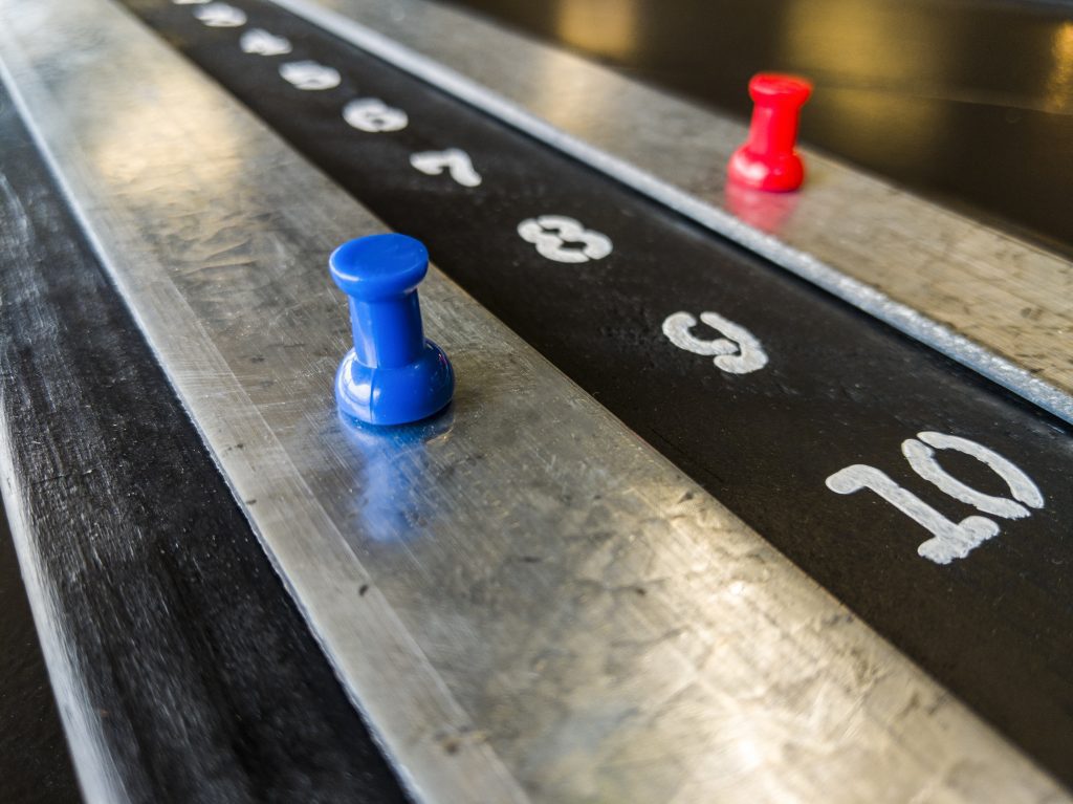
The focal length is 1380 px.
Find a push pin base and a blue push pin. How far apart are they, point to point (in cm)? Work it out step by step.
Push pin base: at (395, 389), depth ≈ 13.3 cm
Blue push pin: at (389, 332), depth ≈ 13.0 cm
Gap across the image ≈ 0.5 cm
Depth gap = 13.3 - 13.0 = 0.3 cm
Distance = √(gap across the image² + depth gap²) = √(0.5² + 0.3²) = 0.6 cm
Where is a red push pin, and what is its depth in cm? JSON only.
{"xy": [772, 134], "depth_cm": 19.4}
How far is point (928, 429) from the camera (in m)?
0.148
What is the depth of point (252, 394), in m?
0.141
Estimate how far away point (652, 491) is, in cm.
13.0
